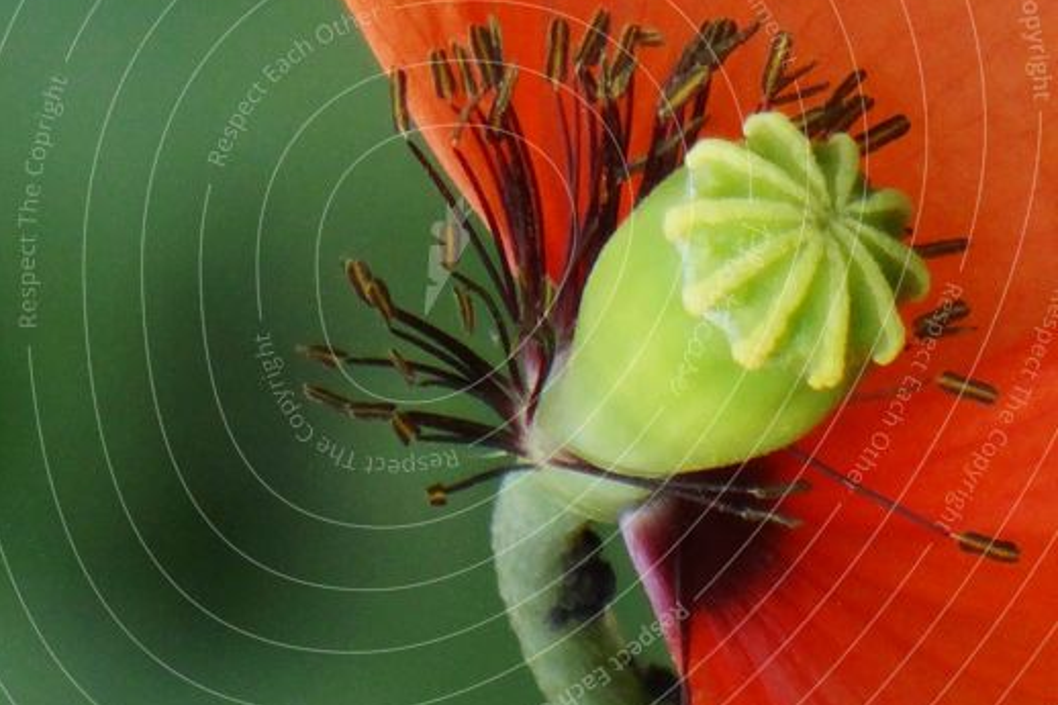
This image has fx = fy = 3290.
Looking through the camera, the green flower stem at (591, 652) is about 4.6 inches away.
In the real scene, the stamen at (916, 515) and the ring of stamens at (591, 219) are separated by 0.6 inches, point to point.
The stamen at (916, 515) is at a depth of 4.8 inches.
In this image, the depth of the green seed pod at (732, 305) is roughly 4.5 inches.
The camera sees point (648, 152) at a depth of 4.8 inches.
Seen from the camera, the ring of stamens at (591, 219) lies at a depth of 4.7 inches.
